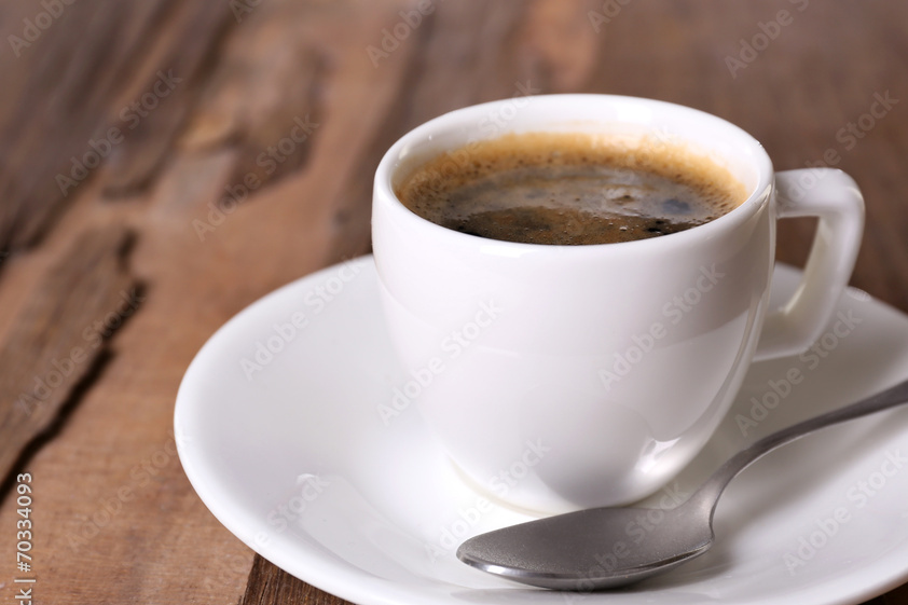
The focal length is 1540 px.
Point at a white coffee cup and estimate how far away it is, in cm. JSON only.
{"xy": [596, 311], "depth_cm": 23.1}
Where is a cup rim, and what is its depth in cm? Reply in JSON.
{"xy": [522, 248], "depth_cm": 22.9}
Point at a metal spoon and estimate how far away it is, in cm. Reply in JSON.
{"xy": [690, 523], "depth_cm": 24.8}
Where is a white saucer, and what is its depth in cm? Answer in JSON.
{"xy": [415, 504], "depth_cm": 26.2}
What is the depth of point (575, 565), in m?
0.235
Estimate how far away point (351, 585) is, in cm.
21.9
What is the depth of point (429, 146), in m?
0.272
